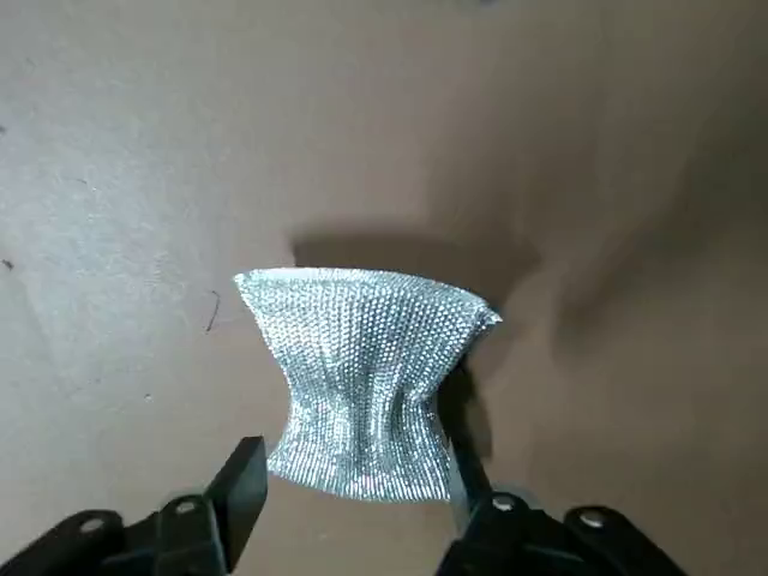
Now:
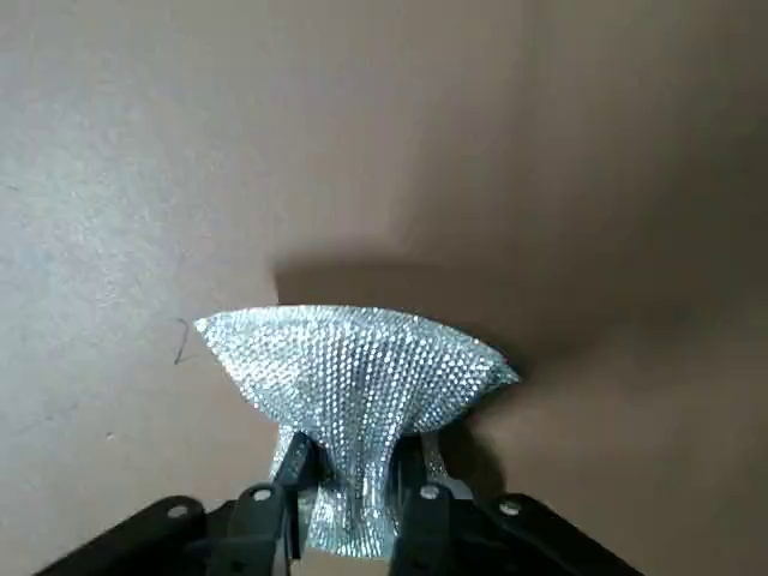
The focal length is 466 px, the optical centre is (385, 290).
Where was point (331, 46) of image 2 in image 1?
[337, 64]
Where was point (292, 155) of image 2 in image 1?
[306, 151]
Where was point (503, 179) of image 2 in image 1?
[476, 167]
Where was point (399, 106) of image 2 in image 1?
[391, 110]
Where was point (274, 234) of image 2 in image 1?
[291, 216]
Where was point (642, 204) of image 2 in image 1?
[589, 187]
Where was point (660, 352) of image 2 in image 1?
[614, 312]
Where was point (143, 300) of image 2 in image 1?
[181, 274]
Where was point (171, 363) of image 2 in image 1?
[203, 330]
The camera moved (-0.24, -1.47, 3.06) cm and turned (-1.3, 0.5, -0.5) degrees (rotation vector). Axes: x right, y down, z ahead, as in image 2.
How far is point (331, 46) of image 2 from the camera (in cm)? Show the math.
In image 1: (337, 64)
Lens distortion: small
Corrected for the turn = (337, 64) rotated by (1.3, -0.5, 0.5) degrees = (334, 50)
Disparity in y = 50 − 46 = 4 px, too small to triangulate
Estimated depth ≈ 11.7 cm
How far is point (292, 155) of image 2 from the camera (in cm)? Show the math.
In image 1: (306, 151)
Lens distortion: small
Corrected for the turn = (306, 151) rotated by (1.3, -0.5, 0.5) degrees = (303, 138)
Disparity in y = 138 − 155 = -17 px
Pixels from centre = 138 − 290 = -152 px
Depth = (focal length × move down − pixels from centre × move ahead) / disparity = (466 × (-1.47) − (-152) × 3.06) / (-17) = (-685.02 − (-465.12)) / (-17) = -219.9 / (-17) = 12.9 cm
